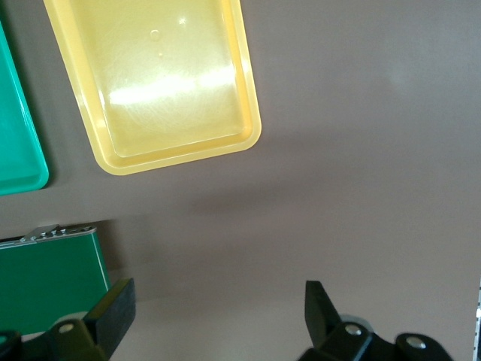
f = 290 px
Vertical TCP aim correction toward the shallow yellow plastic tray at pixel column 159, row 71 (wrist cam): Up
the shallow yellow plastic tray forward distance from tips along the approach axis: 316 mm
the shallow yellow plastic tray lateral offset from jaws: Left: 116 mm
